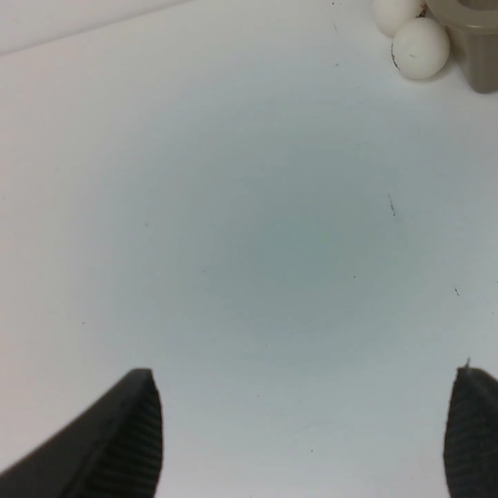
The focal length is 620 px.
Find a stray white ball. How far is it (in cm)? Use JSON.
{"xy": [420, 45], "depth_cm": 41.7}
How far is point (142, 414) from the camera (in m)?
0.104
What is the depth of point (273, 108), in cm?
45.6
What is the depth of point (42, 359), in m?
0.383
